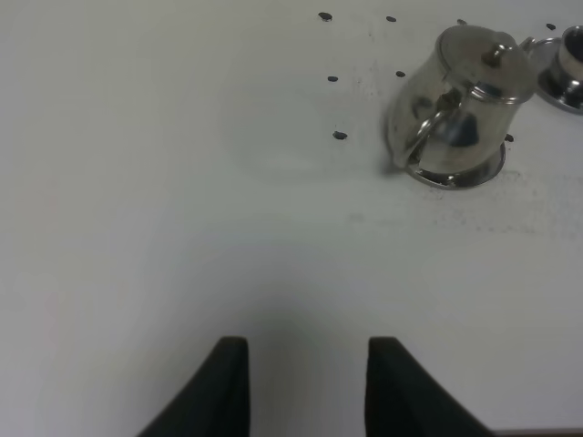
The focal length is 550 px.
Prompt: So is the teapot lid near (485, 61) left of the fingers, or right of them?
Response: Right.

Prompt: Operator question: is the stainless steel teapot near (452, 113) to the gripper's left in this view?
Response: No.

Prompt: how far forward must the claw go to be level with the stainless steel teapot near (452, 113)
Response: 26.8 cm.

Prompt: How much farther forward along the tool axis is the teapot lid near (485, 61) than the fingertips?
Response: 27.1 cm.

